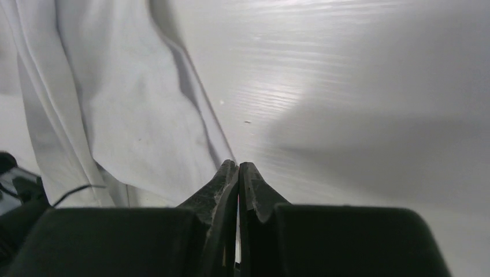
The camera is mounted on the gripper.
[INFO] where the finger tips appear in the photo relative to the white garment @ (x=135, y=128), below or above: below
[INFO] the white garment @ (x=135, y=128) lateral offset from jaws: left 9 centimetres
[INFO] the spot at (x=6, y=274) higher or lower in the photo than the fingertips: lower
